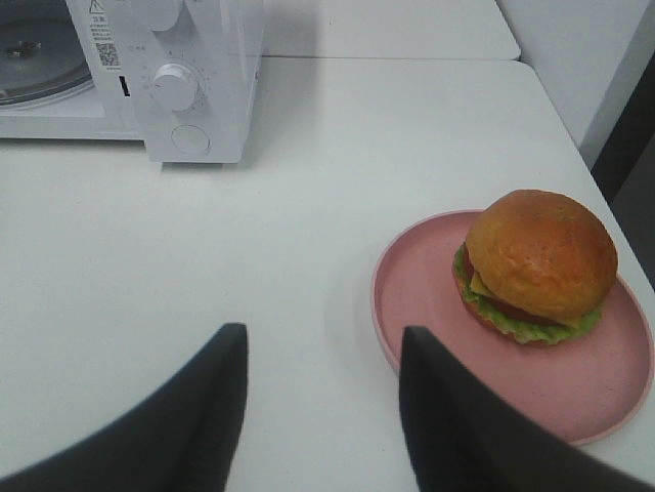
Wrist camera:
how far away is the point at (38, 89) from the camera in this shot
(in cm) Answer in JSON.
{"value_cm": 52.6}
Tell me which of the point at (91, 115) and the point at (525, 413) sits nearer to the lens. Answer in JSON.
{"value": "point at (525, 413)"}
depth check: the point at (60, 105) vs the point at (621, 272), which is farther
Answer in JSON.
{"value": "point at (60, 105)"}
